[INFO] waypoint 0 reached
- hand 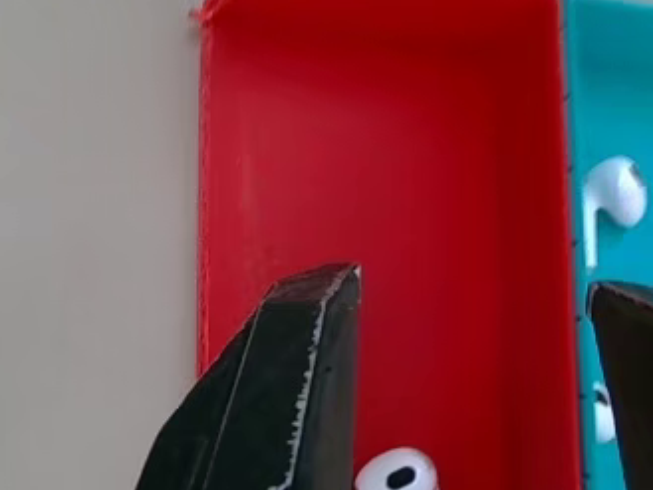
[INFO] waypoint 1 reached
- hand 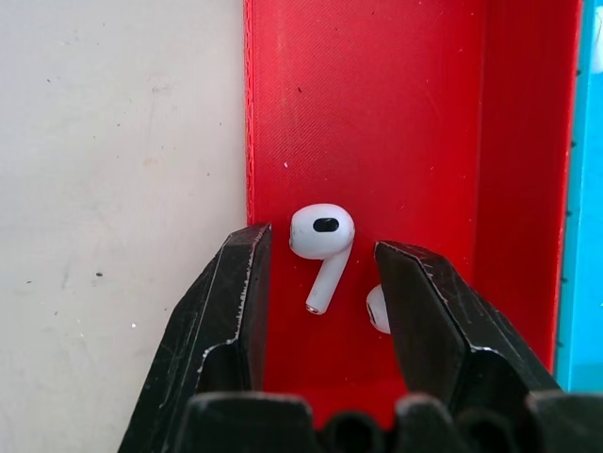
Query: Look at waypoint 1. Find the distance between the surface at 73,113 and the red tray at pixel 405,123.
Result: The direct distance between the surface at 73,113 and the red tray at pixel 405,123 works out to 95 millimetres.
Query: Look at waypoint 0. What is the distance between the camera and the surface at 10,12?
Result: The camera sees the surface at 10,12 at a depth of 170 millimetres.
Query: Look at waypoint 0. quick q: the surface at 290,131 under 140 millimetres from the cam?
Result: No
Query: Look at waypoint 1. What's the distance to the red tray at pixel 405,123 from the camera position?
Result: Looking through the camera, the red tray at pixel 405,123 is about 110 millimetres away.
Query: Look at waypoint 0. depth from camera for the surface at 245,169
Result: From where the picture was taken, the surface at 245,169 is about 176 millimetres away.
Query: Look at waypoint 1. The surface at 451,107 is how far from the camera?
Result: The surface at 451,107 has a depth from the camera of 111 millimetres.
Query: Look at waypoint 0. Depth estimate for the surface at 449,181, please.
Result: The camera sees the surface at 449,181 at a depth of 186 millimetres.
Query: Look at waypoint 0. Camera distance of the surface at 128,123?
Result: In camera coordinates, the surface at 128,123 has a depth of 172 millimetres.
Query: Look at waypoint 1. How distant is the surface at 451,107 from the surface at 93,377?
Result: Measured point to point, the surface at 93,377 and the surface at 451,107 are 133 millimetres apart.
